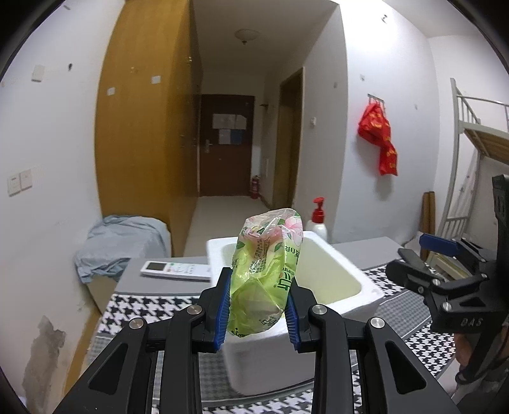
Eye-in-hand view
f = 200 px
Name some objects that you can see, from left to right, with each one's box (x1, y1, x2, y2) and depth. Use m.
light blue cloth: [75, 215, 171, 283], 0.898 m
wooden wardrobe: [95, 0, 202, 257], 1.010 m
white remote control: [141, 261, 211, 282], 0.431 m
brown door: [200, 95, 254, 196], 3.399 m
white plastic bin: [207, 231, 383, 395], 0.146 m
red fire extinguisher: [251, 175, 260, 199], 3.828 m
brown door: [272, 69, 303, 209], 2.655 m
white pump bottle: [305, 197, 328, 242], 0.395 m
red plastic bag: [358, 102, 398, 176], 1.123 m

